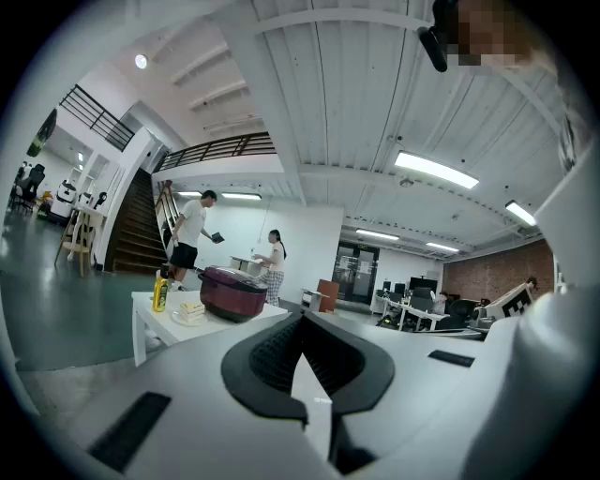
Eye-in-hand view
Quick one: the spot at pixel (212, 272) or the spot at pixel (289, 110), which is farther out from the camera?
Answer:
Probably the spot at pixel (289, 110).
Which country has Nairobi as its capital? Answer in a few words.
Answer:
Kenya
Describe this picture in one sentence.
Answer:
A wide, round view past a dark gripper shows a white table with a maroon cooker, a yellow bottle and a plate on it, in a large room with stairs, desks and people in the background.
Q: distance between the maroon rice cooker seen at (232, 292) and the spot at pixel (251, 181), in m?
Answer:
roughly 3.22m
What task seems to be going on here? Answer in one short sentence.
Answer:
The gripper seems to be near a table of kitchen items, but it isn't clear what it's about to do.
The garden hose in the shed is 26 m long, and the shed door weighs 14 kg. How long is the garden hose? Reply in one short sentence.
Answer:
The garden hose is 26 m long.
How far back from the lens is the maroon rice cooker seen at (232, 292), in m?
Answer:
0.58m, roughly.
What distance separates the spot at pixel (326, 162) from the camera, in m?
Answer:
Its depth is about 2.15m.
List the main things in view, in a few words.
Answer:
Gripper, maroon cooker, yellow bottle, plate, white table, people, stairs, desks, ceiling lights
